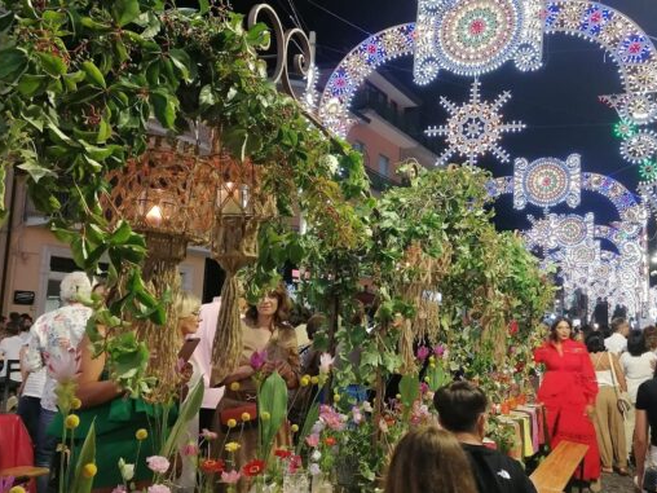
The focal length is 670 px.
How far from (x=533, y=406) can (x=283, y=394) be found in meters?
4.76

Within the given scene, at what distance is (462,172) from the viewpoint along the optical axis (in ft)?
13.7

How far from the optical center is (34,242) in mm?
14241

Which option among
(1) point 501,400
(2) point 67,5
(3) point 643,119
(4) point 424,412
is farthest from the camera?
(3) point 643,119

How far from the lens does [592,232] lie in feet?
72.9

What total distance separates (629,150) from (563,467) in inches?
271

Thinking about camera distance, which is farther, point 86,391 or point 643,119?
point 643,119

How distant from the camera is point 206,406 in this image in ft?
12.6

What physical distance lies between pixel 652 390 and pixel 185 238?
2.73 meters

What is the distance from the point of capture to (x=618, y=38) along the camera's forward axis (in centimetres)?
746

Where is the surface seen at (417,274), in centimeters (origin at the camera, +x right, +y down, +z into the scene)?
(49, 16, 365)

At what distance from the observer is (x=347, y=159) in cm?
237

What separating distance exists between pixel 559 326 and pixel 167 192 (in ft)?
18.7

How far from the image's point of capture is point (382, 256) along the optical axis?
3198 mm

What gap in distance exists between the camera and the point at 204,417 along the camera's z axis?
3.97m

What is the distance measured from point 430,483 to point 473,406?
0.83 meters

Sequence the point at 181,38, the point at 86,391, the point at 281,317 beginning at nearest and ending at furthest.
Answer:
1. the point at 181,38
2. the point at 86,391
3. the point at 281,317

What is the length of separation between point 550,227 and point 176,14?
20.0 metres

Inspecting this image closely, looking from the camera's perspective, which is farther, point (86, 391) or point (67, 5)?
point (86, 391)

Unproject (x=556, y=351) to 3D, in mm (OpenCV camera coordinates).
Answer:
(2389, 1097, 6860)

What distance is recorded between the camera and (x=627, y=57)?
24.6ft

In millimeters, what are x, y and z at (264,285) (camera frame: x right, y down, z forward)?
(-229, 140, 2416)

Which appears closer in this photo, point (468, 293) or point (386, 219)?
point (386, 219)
